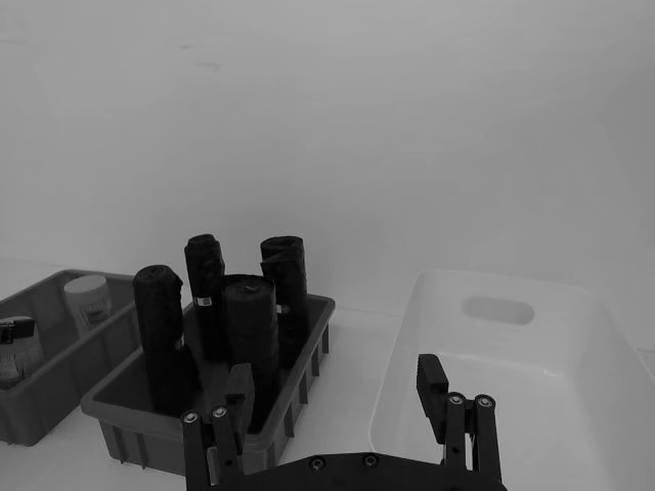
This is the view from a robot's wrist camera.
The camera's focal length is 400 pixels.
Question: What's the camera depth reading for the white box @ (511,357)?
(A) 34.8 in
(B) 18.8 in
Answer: B

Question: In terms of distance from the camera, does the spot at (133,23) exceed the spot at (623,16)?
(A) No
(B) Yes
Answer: B

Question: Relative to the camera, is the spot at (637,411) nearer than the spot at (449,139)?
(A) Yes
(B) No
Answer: A

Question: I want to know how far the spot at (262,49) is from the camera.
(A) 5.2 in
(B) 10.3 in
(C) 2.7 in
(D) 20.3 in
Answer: D

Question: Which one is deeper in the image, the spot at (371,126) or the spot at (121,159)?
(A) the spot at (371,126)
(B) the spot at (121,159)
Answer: B

